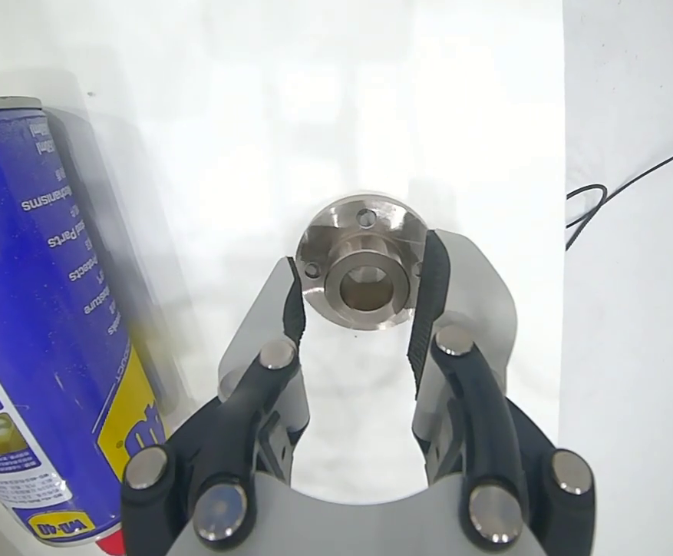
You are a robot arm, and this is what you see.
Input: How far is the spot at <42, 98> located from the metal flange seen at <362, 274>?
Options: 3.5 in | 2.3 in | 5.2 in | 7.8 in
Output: 5.2 in
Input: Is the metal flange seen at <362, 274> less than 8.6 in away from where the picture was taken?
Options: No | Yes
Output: Yes
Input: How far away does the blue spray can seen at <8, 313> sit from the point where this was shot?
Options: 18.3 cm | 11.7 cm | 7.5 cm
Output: 11.7 cm
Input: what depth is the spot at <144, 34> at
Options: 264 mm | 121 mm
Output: 121 mm
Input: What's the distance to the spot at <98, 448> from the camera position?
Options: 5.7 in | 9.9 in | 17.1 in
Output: 5.7 in
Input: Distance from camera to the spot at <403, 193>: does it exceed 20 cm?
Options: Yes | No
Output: No
